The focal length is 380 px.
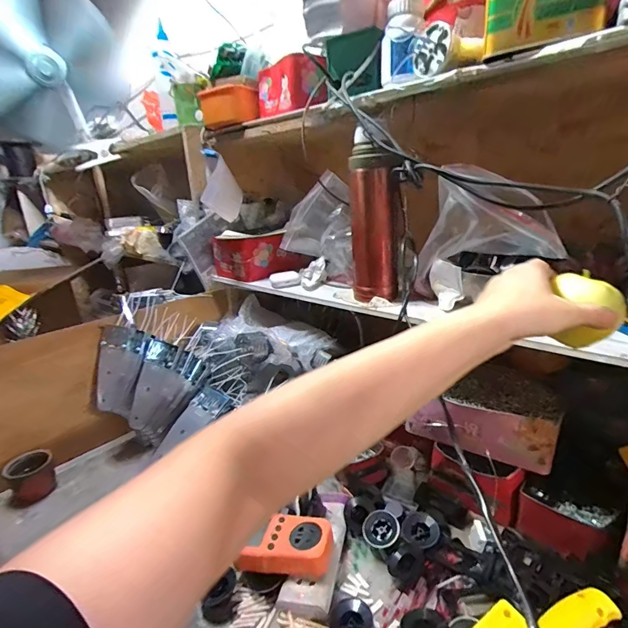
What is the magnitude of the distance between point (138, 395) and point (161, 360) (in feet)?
0.243

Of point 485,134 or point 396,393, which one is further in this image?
point 485,134

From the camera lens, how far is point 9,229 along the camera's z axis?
6.158 ft

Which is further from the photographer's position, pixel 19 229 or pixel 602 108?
pixel 19 229

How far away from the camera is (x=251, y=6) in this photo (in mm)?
896

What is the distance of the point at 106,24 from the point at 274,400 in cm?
128.8

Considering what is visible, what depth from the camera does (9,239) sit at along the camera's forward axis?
1924 millimetres

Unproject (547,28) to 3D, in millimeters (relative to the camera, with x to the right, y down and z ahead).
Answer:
(238, -292, 389)

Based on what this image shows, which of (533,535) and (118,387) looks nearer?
(533,535)

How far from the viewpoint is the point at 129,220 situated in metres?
1.155

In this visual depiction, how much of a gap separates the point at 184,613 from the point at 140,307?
0.636 m

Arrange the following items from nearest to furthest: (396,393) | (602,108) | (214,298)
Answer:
1. (396,393)
2. (602,108)
3. (214,298)

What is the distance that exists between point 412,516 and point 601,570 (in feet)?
0.736

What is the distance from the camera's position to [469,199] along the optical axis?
0.459 metres

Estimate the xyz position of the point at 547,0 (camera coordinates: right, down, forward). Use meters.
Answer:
(0.234, -0.315, 0.381)

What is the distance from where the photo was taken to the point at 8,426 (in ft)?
2.172

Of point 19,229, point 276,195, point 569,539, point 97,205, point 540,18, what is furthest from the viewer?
point 19,229

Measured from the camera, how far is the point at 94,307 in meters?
1.646

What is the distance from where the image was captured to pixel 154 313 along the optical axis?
0.782 m

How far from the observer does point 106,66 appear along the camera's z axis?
4.583 ft

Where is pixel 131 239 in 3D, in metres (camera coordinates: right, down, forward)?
(-0.528, -0.217, 1.102)

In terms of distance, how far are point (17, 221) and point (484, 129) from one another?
203.2 cm

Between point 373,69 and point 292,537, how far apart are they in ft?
2.193
